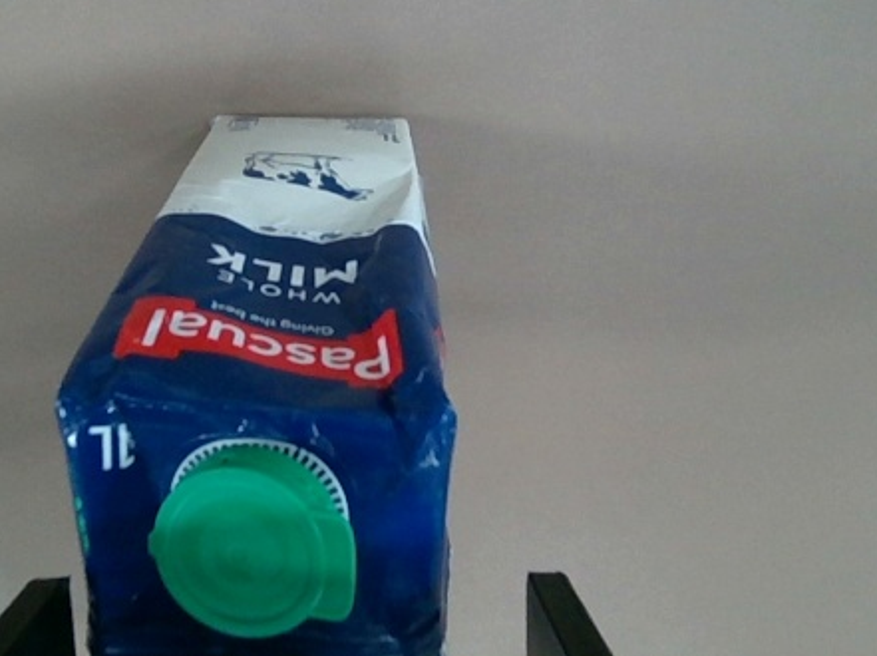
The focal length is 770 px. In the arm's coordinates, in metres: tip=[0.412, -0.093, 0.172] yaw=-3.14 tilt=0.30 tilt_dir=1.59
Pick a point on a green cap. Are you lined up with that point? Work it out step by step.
Green cap: pixel (251, 537)
Where the gripper would land: (299, 587)
Gap right in the picture: about -0.005 m
Gap up in the picture: about 0.036 m
Picture right, in the arm's axes = (cos(yaw), sin(yaw)) = (cos(-3.14), sin(-3.14)) = (-1.000, -0.002)
Picture up, in the arm's axes = (-sin(yaw), cos(yaw)) = (0.002, -1.000)
Move = gap right * picture right + gap up * picture up = -0.005 * (-1.000, -0.002) + 0.036 * (0.002, -1.000) = (0.005, -0.036) m
New position = tip + move = (0.412, -0.093) + (0.005, -0.036) = (0.417, -0.129) m
Length of the move = sqrt(0.005^2 + (-0.036)^2) = 0.036 m
Lined up (within 0.02 m)? 0.036 >= 0.02, so no
